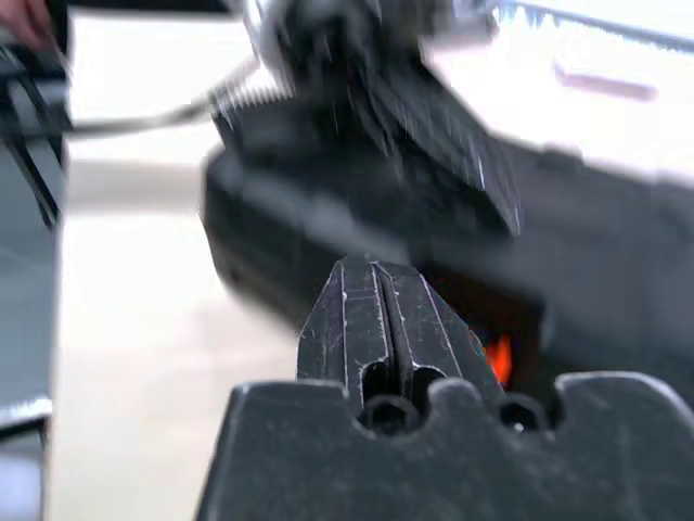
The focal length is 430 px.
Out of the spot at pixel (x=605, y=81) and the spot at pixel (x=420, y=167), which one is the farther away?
spot at pixel (x=605, y=81)
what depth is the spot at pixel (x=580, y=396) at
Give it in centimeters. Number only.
5
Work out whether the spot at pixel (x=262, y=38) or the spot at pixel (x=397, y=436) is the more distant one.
spot at pixel (x=262, y=38)
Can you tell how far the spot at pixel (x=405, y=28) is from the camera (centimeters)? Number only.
15
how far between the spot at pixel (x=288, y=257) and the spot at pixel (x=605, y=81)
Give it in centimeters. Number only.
56
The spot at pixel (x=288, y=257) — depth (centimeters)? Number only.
15
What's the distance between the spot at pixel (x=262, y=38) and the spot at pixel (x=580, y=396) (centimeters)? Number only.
16
